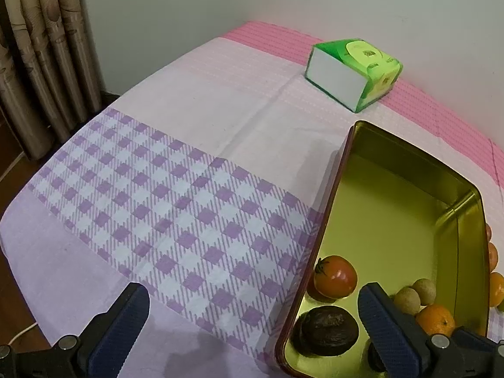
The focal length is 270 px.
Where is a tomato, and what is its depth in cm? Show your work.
Pixel: (333, 274)
Edge pixels: (335, 255), (335, 299)
Size in the image = 299 - 255 = 44 px
Physical size ~ 3.2 cm
Depth = focal length * physical size / size in the image = 270 * 3.2 / 44 = 19.6 cm
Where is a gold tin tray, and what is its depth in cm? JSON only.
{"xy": [401, 215], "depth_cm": 24.7}
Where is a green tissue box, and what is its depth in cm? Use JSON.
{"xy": [350, 70], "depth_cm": 29.4}
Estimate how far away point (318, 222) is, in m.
0.23
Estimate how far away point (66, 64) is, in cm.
67.3
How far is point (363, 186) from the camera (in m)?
0.26
